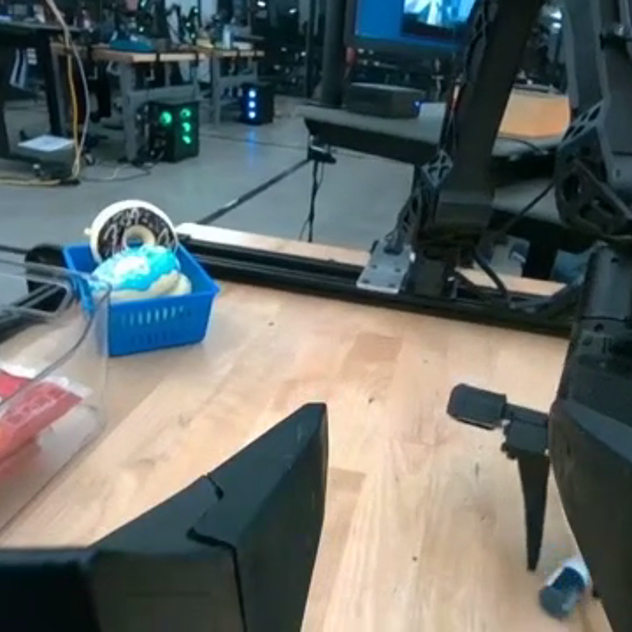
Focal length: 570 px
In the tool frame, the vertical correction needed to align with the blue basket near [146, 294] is 9.0 cm down.
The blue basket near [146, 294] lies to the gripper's left.
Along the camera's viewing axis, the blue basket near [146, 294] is 49.2 cm out.
